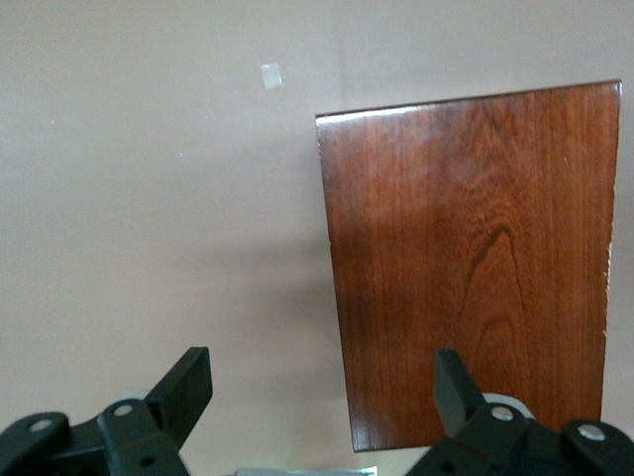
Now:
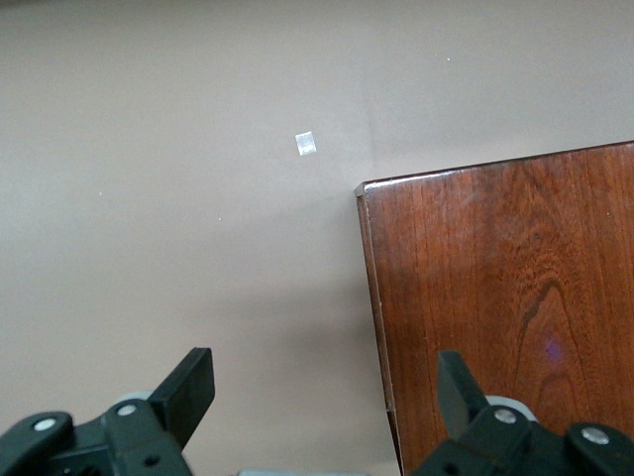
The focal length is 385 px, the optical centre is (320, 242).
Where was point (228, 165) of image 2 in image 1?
[189, 96]
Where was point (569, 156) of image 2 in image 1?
[531, 96]
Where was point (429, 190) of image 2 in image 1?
[384, 127]
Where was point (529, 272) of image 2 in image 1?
[481, 216]
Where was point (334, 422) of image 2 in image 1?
[295, 359]
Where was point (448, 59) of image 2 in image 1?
out of view
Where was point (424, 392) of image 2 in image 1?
[370, 330]
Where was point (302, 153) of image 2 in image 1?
[268, 86]
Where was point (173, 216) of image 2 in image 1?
[132, 150]
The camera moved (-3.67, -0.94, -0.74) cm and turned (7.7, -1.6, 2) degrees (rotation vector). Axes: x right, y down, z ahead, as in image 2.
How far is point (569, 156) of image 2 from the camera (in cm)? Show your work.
Match in image 1: (531, 96)
Lens distortion: small
With the camera's turn undone = (531, 96) rotated by (-7.7, 1.6, -2) degrees = (532, 144)
Disparity in x = 532 - 569 = -37 px
Pixels from centre = 532 - 320 = 212 px
Depth = (focal length × move right - pixels from centre × move ahead) / disparity = (385 × (-3.67) - 212 × (-0.74)) / (-37) = (-1412.95 - (-156.88)) / (-37) = -1256.07 / (-37) = 33.9 cm
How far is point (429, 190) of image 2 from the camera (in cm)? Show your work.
Match in image 1: (384, 127)
Lens distortion: small
With the camera's turn undone = (384, 127) rotated by (-7.7, 1.6, -2) degrees = (390, 179)
Disparity in x = 390 - 429 = -39 px
Pixels from centre = 390 - 320 = 70 px
Depth = (focal length × move right - pixels from centre × move ahead) / disparity = (385 × (-3.67) - 70 × (-0.74)) / (-39) = (-1412.95 - (-51.8)) / (-39) = -1361.15 / (-39) = 34.9 cm
